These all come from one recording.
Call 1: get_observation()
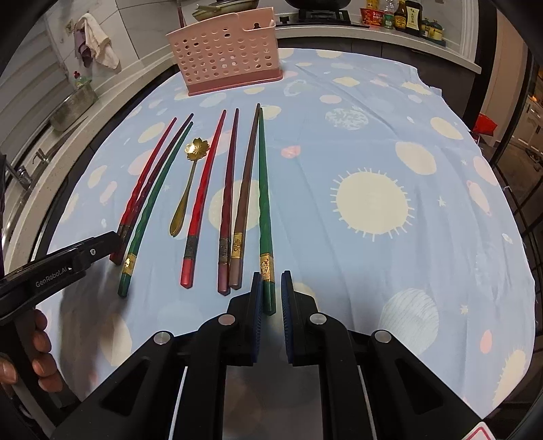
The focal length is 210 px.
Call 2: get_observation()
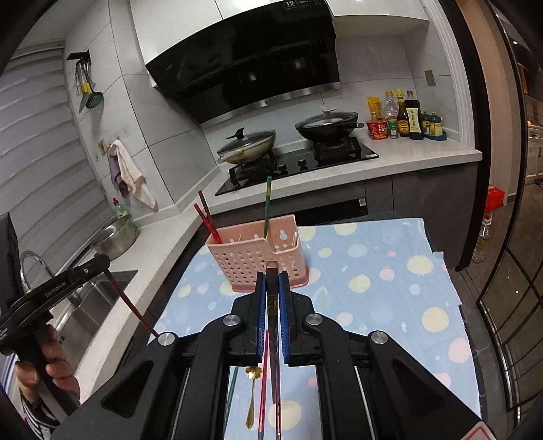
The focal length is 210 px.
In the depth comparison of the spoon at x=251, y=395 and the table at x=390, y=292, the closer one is the spoon.
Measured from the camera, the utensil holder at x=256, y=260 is 0.414 m away.
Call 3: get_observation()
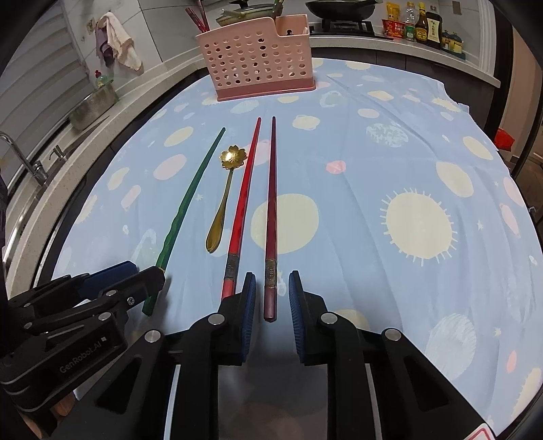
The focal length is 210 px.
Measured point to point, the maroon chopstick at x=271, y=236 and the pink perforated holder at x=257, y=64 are 0.300 m apart.
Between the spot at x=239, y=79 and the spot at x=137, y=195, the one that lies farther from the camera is the spot at x=239, y=79.
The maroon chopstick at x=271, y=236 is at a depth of 0.152 m.
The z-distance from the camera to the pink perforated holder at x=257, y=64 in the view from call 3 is 0.268 m.
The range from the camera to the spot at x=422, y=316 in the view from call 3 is 0.098 m.
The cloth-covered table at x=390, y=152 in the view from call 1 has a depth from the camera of 0.176 m.
